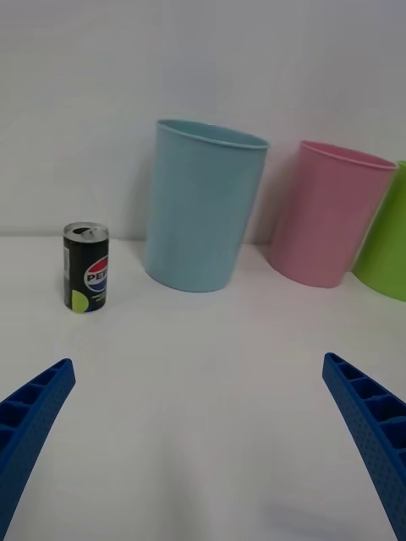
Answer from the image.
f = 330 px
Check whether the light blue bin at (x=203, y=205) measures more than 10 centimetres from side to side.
yes
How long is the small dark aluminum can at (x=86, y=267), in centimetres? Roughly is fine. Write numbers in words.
eleven centimetres
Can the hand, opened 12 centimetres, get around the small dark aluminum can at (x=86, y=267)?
yes
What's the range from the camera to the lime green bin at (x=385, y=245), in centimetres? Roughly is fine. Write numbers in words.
sixty-one centimetres
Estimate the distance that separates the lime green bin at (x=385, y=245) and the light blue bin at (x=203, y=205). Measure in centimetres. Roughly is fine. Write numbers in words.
thirty-eight centimetres
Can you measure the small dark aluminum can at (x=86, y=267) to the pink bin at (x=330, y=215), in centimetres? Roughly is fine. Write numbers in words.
thirty-eight centimetres
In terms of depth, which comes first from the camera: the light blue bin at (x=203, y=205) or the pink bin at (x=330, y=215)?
the light blue bin
